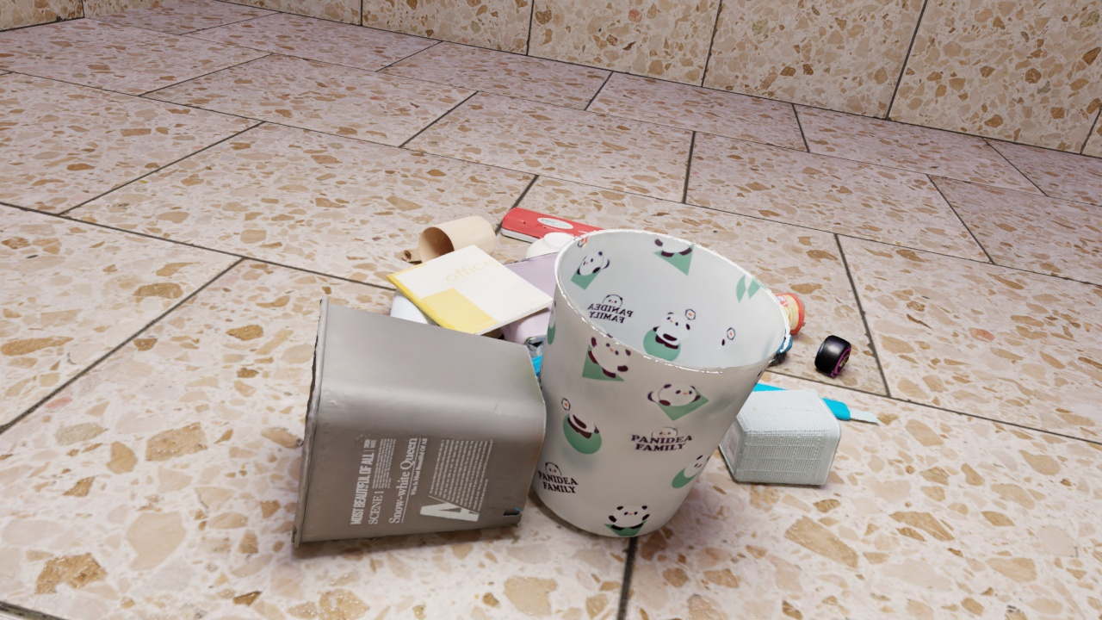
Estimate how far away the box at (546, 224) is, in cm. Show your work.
Edges: (513, 208), (601, 229)
Real size ≈ 16.9 cm
Size in pixels = √((601 - 513)² + (229 - 208)²) = 90 px
Focal length ≈ 790 px
Distance from the camera = focal length · real size / size in pixels = 790 · 16.9 / 90 = 148.3 cm
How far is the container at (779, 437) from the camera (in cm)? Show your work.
Edges: (720, 442), (839, 441)
Real size ≈ 14.1 cm
Size in pixels = √((839 - 720)² + (442 - 441)²) = 119 px
Distance from the camera = focal length · real size / size in pixels = 790 · 14.1 / 119 = 93.6 cm
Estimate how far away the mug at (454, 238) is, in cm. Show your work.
Edges: (401, 253), (496, 243)
Real size ≈ 15.9 cm
Size in pixels = √((496 - 401)² + (253 - 243)²) = 96 px
Distance from the camera = focal length · real size / size in pixels = 790 · 15.9 / 96 = 130.8 cm
